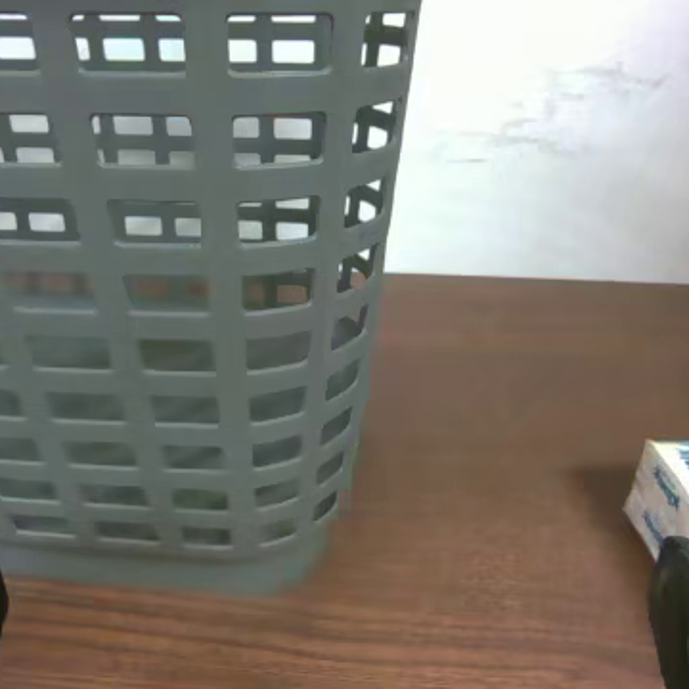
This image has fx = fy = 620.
Should someone behind the camera, looking the same way, grab the basket at pixel (x=196, y=295) with their right or left hand to avoid reaching across their body?
A: right B: left
=> B
Suppose the basket at pixel (x=196, y=295) gets bumped rightward in the photo. Does that move it toward the centre?
A: yes B: no
=> A
